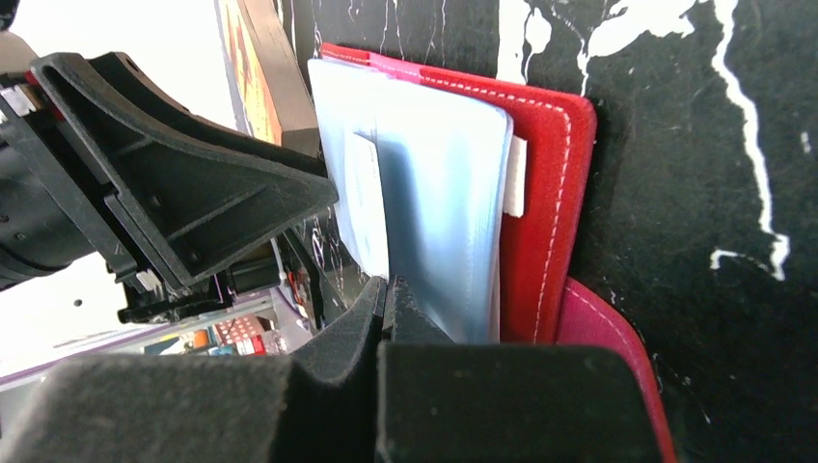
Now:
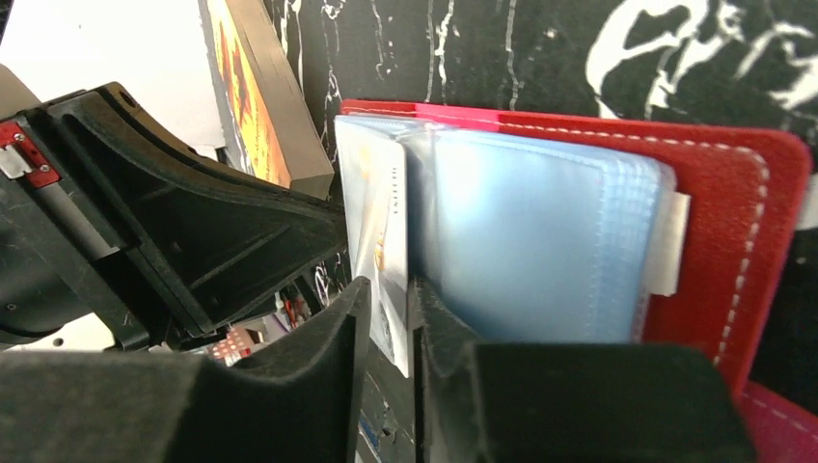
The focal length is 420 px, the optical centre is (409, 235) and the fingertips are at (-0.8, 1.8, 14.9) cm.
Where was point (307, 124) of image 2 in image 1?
[299, 84]
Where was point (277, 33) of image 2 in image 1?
[274, 5]
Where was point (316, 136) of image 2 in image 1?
[307, 94]
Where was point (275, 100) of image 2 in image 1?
[272, 67]
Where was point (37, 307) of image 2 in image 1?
[45, 240]
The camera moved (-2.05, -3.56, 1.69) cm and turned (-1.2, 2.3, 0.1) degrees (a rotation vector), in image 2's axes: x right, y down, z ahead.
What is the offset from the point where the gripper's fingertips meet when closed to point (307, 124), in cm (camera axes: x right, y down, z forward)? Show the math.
In image 1: (299, 84)
Lens distortion: small
With the camera's turn undone = (299, 84) rotated by (1.2, -2.3, -0.1) degrees = (280, 72)
Parallax in y = 72 - 124 = -52 px
Pixels from centre = 72 - 235 = -163 px
Depth = (focal length × move down - pixels from centre × move ahead) / parallax = (420 × (-3.56) - (-163) × 1.69) / (-52) = (-1495.2 - (-275.47)) / (-52) = -1219.73 / (-52) = 23.5 cm
Right of the camera = (x - centre x) × depth / focal length = (307 - 409) × 23.5 / 420 = -5.7 cm
Down from the camera = (y - centre y) × depth / focal length = (124 - 235) × 23.5 / 420 = -6.2 cm
From the fingertips = (right, down, depth) - fingertips = (-5.7, -6.2, 23.5) - (-0.8, 1.8, 14.9) = (-4.9, -8.0, 8.6) cm
Between the fingers? no
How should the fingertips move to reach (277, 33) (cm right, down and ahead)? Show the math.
In image 1: (274, 5)
Lens distortion: small
With the camera's turn undone = (274, 5) rotated by (1.2, -2.3, -0.1) degrees = (253, -10)
Parallax in y = -10 - 33 = -43 px
Pixels from centre = -10 - 235 = -245 px
Depth = (focal length × move down - pixels from centre × move ahead) / parallax = (420 × (-3.56) - (-245) × 1.69) / (-43) = (-1495.2 - (-414.05)) / (-43) = -1081.15 / (-43) = 25.1 cm
Right of the camera ≈ -8.0 cm
Down from the camera ≈ -12.2 cm
From the fingertips = (right, down, depth) - fingertips = (-8.0, -12.2, 25.1) - (-0.8, 1.8, 14.9) = (-7.2, -14.0, 10.2) cm
Between the fingers? no
